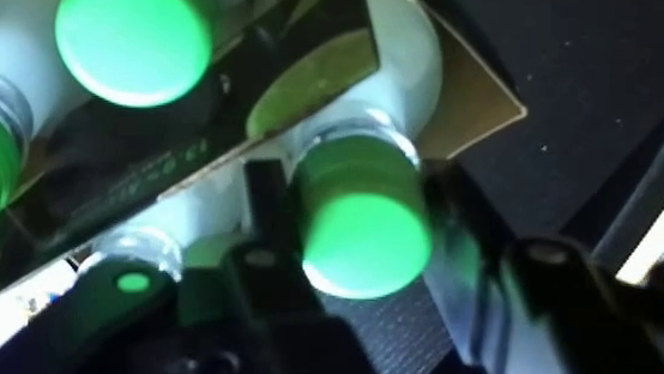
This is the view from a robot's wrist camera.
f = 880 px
Query: Compared with the spot at pixel (31,151), is the spot at pixel (168,369) farther from the camera? Reply YES or NO.
Result: NO.
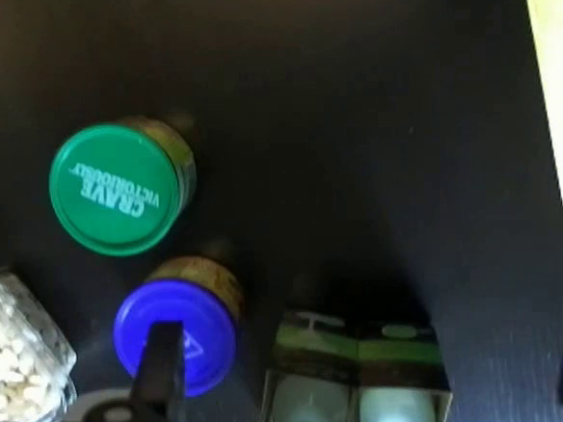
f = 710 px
Query: Compared with the spot at pixel (38,171), is the spot at pixel (541,44) farther from the camera? Reply YES or NO.
Result: YES.
